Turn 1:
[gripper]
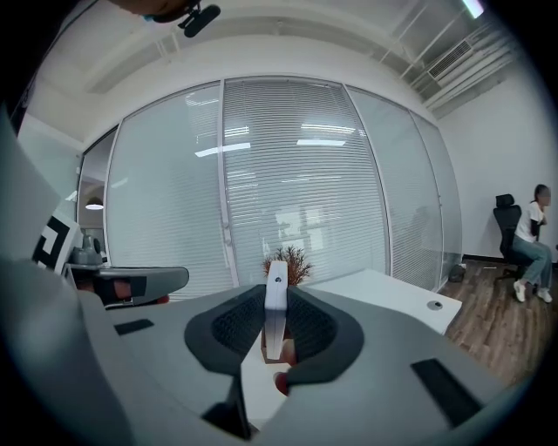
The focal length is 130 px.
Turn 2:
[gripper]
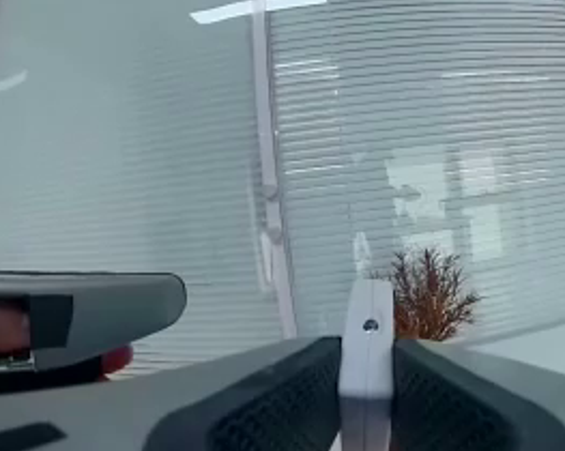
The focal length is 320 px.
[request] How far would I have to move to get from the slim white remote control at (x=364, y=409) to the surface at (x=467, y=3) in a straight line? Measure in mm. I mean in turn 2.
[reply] roughly 900 mm
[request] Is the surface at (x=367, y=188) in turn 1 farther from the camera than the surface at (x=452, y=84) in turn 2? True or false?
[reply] true
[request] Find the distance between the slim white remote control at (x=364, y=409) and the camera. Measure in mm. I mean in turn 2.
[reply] roughly 103 mm
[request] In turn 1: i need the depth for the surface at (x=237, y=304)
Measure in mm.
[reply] roughly 73 mm
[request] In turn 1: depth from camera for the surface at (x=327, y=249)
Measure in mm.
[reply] roughly 761 mm
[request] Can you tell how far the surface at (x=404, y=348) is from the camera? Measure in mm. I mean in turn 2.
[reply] roughly 96 mm
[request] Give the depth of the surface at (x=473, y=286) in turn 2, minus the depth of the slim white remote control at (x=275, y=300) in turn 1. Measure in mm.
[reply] 570 mm
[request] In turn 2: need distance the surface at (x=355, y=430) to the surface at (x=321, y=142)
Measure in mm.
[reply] roughly 675 mm
